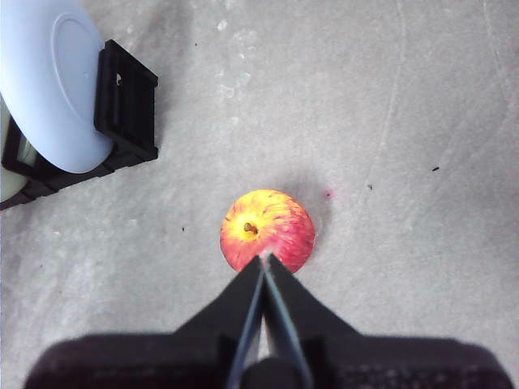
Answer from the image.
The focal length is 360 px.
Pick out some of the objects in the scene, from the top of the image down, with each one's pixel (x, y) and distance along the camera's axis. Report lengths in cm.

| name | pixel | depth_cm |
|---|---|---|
| black plastic dish rack | [124, 104] | 42.4 |
| red yellow apple | [260, 221] | 28.1 |

